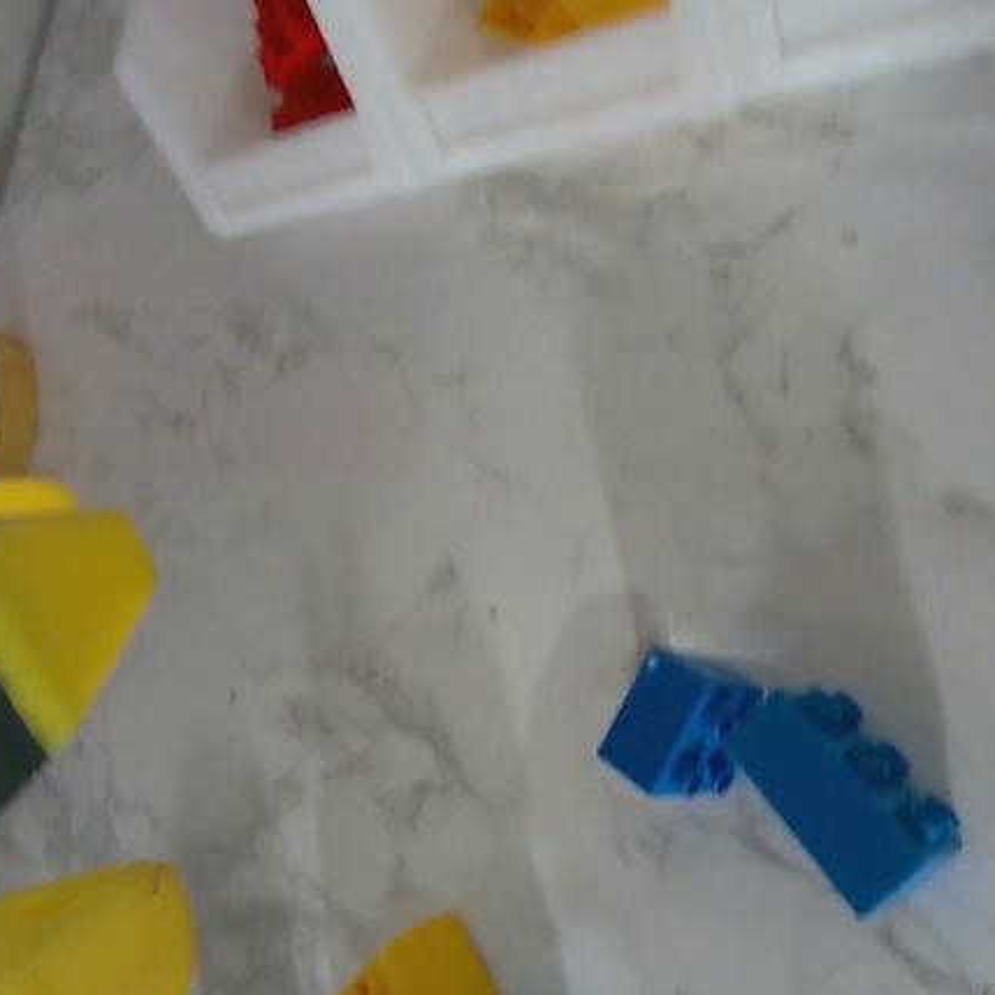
- After giving the photo a quarter turn to the left, is the gripper above or below the glossy blue lego brick at (833, 782)?
- Below.
- Say the glossy blue lego brick at (833, 782) is blown leftward. Does it drift toward the middle or the edge of the image?
- The middle.
- Would a sideways shift to the camera's right take the gripper away from or toward the yellow lego brick at (427, 984)?
- Away from.
